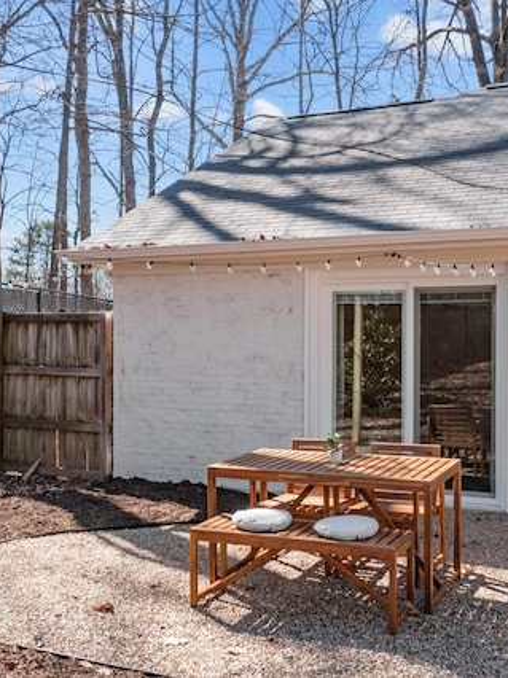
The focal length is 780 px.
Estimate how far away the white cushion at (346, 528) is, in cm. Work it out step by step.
Edges: (312, 527), (379, 527)
Physical span ≈ 37.1 cm
Apparent span = 379 - 312 = 67 px
Distance from the camera = focal length × physical span / apparent span = 780 × 37.1 / 67 = 431.9 cm
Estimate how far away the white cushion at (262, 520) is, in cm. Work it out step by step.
Edges: (231, 519), (292, 521)
Physical span ≈ 35.1 cm
Apparent span = √((292 - 231)² + (521 - 519)²) = 61 px
Distance from the camera = focal length × physical span / apparent span = 780 × 35.1 / 61 = 448.8 cm
